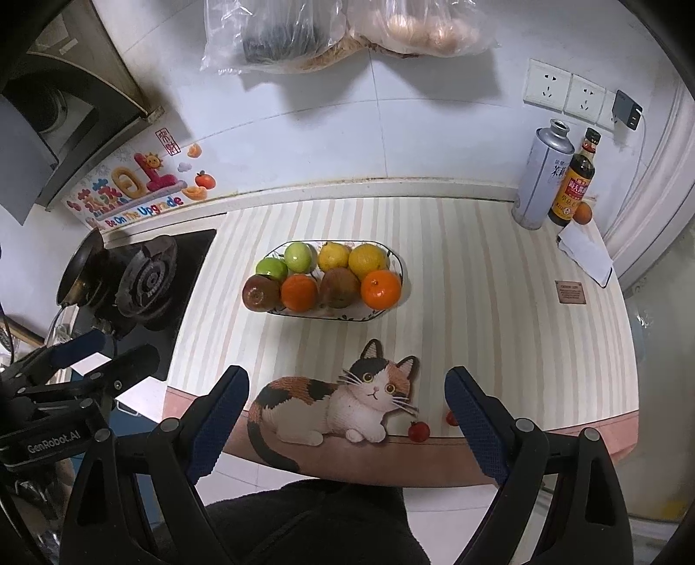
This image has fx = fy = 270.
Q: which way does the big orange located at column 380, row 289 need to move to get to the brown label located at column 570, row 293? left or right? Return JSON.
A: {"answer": "right"}
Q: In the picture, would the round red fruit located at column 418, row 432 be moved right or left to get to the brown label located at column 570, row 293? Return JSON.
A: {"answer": "right"}
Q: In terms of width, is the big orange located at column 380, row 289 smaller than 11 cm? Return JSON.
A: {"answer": true}
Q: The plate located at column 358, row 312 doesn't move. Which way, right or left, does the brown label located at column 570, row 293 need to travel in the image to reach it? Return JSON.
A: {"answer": "left"}
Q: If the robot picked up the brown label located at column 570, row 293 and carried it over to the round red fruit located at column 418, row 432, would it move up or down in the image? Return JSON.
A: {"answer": "down"}
